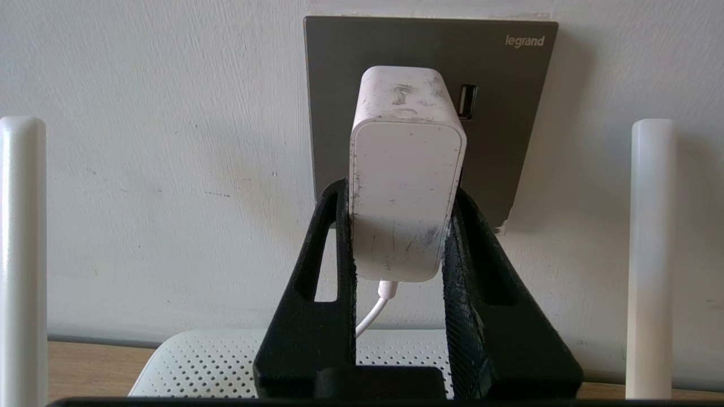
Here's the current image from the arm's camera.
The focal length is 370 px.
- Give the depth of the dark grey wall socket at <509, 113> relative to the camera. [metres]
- Around 0.147 m
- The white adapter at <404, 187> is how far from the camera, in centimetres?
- Around 10.9 cm
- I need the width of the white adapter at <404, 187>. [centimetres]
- Around 3.1 cm
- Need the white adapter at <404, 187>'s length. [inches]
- Around 2.9 in
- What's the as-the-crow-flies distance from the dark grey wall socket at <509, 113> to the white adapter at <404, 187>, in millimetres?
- Around 68 mm
